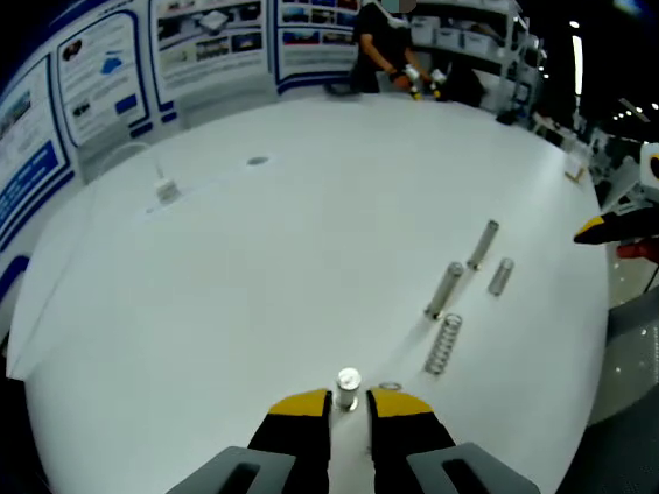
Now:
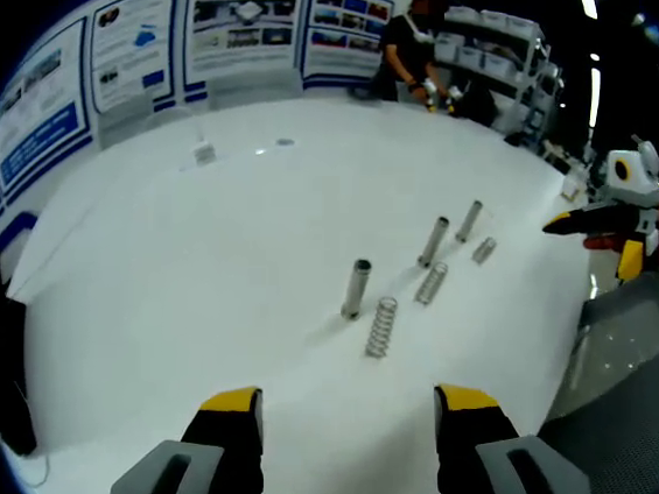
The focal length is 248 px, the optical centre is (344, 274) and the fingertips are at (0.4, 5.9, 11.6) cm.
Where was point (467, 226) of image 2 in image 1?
[481, 251]
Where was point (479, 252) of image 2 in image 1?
[497, 278]
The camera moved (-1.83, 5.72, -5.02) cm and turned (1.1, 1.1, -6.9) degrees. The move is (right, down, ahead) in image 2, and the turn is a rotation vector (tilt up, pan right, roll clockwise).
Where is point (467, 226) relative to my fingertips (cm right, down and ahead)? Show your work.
Match in image 1: (481, 251)
Lens distortion: too large to triangulate
Estimated depth ≈ 27.7 cm
Right of the camera ≈ 15.3 cm
Down from the camera ≈ -6.0 cm
Offset = (right, down, depth) − fingertips = (15.3, -6.0, 27.7) − (0.4, 5.9, 11.6) = (14.9, -11.9, 16.1) cm
Between the fingers? no
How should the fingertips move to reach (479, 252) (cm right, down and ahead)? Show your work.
Match in image 1: (497, 278)
Lens distortion: too large to triangulate
Estimated depth ≈ 27.4 cm
Right of the camera ≈ 16.8 cm
Down from the camera ≈ -2.8 cm
Offset = (right, down, depth) − fingertips = (16.8, -2.8, 27.4) − (0.4, 5.9, 11.6) = (16.4, -8.7, 15.8) cm
Between the fingers? no
